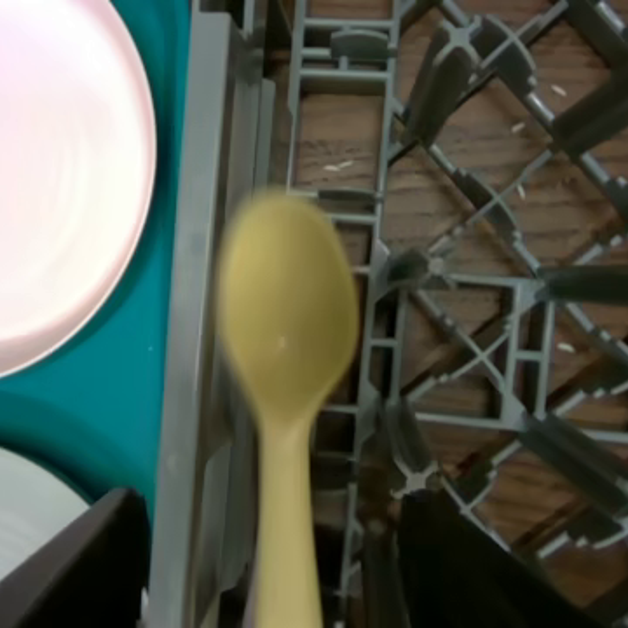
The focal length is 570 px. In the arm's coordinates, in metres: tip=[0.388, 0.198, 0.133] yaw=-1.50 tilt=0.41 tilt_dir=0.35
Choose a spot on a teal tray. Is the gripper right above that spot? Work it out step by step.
Teal tray: at (72, 412)
Going straight down, the gripper lands at: (310, 388)
Offset right in the image ~ -0.102 m
Offset up in the image ~ -0.015 m
Image right, in the arm's axes = (cos(yaw), sin(yaw)) = (cos(-1.50), sin(-1.50)) = (0.071, -0.997)
Image up, in the arm's axes = (-sin(yaw), cos(yaw)) = (0.997, 0.071)
Move = offset right * image right + offset up * image up = -0.102 * (0.071, -0.997) + (-0.015) * (0.997, 0.071) = (-0.022, 0.101) m
Target = tip + move = (0.388, 0.198) + (-0.022, 0.101) = (0.366, 0.299) m
Distance to move = sqrt((-0.022)**2 + 0.101**2) = 0.103 m
Lined up (within 0.02 m)? 0.103 >= 0.02, so no
